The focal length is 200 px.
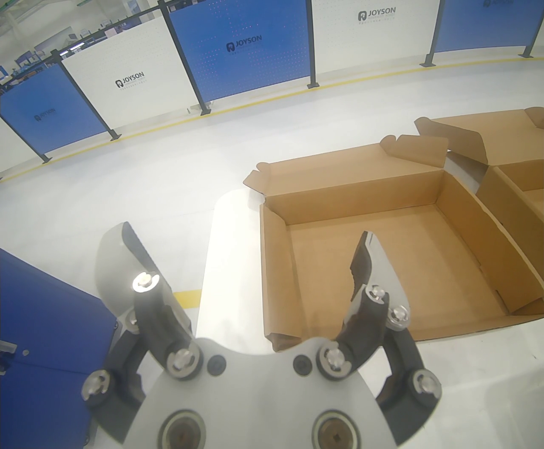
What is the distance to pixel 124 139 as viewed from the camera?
3002mm

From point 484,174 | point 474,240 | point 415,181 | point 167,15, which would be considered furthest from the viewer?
point 167,15

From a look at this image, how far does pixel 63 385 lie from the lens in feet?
2.456

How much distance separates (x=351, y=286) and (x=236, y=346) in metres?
0.190

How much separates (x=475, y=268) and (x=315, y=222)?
9.88 inches

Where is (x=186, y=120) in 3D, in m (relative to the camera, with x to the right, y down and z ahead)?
(-1.125, -1.505, 2.902)

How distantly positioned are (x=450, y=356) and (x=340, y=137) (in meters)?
1.887

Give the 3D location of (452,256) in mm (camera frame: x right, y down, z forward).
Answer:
(289, 50, 297)

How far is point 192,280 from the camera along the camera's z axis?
124.7 cm

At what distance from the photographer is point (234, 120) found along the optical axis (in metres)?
2.540

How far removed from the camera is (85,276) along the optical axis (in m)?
1.451

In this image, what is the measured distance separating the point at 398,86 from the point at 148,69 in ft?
9.948

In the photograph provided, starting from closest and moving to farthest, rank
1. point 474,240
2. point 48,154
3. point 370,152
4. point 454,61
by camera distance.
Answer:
1. point 474,240
2. point 370,152
3. point 454,61
4. point 48,154

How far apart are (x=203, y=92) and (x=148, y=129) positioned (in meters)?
1.036

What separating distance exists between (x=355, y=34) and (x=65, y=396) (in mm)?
3791

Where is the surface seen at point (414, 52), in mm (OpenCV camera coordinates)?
(1885, -2153, 2346)

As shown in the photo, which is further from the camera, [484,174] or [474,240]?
[484,174]

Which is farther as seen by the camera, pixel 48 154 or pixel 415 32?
pixel 48 154

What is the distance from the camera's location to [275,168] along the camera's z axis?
596 mm

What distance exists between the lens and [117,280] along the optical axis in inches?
3.16

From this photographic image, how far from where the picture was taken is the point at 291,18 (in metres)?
2.104

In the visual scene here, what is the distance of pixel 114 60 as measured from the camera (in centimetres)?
234.1

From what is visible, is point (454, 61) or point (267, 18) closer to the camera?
point (267, 18)
